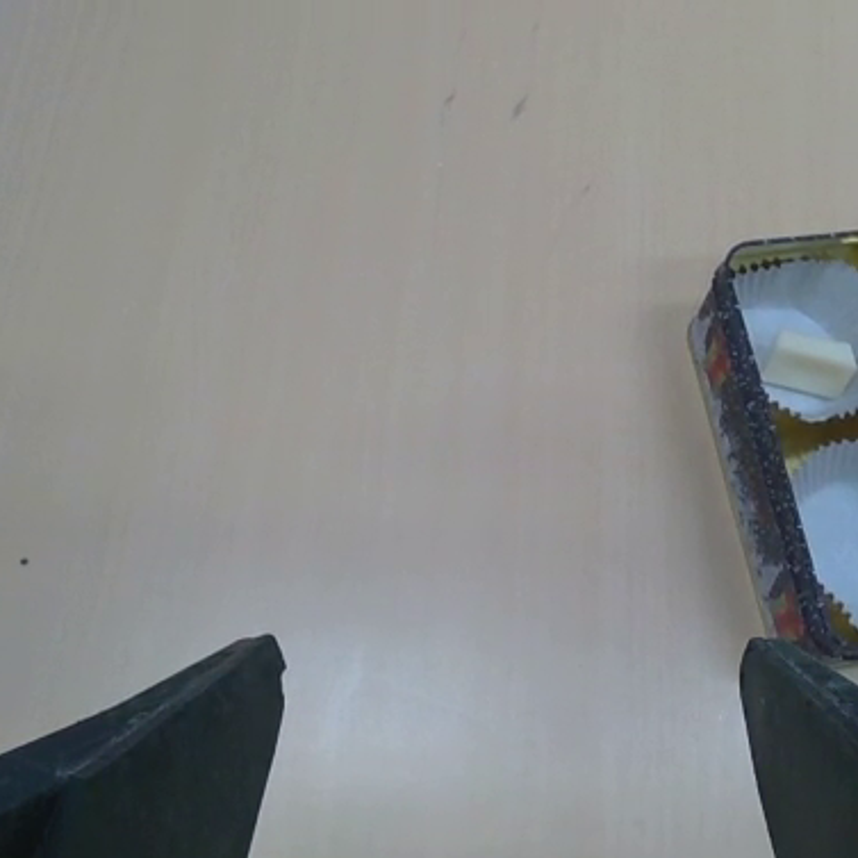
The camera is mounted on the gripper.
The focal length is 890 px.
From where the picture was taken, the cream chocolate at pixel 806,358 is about 14.8 inches away.
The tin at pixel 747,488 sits 14.1 inches from the camera.
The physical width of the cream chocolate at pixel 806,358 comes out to 1.4 inches.
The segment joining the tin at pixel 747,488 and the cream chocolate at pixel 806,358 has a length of 2.6 inches.
